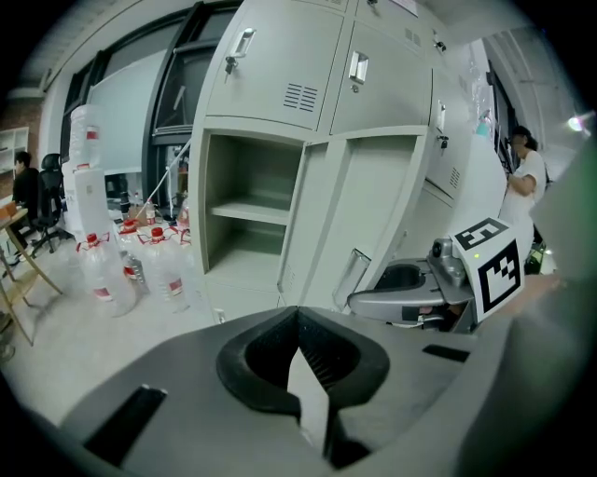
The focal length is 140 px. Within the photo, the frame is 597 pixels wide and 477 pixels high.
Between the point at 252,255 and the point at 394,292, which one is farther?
the point at 252,255

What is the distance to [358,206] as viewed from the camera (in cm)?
18.0

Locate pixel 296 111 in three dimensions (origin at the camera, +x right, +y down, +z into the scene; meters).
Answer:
(-0.004, -0.280, 0.248)

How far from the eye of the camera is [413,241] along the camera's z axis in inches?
16.51

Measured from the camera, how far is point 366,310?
0.434ft

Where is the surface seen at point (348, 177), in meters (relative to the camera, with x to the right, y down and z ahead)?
(0.077, -0.093, 0.199)

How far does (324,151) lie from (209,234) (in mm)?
409

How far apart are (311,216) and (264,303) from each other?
370 millimetres

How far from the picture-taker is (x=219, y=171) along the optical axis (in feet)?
1.326

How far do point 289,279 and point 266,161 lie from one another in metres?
0.565

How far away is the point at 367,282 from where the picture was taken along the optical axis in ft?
0.475

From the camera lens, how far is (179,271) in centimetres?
59.3

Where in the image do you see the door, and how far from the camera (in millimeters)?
(373, 215), 156 millimeters

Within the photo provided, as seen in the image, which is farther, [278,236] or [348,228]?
[278,236]

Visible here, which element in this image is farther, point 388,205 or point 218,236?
point 218,236

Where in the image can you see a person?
(528,177)

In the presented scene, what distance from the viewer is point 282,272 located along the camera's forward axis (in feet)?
1.428

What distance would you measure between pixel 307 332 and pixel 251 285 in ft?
1.306

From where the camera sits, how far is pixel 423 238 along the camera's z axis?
1.378 ft
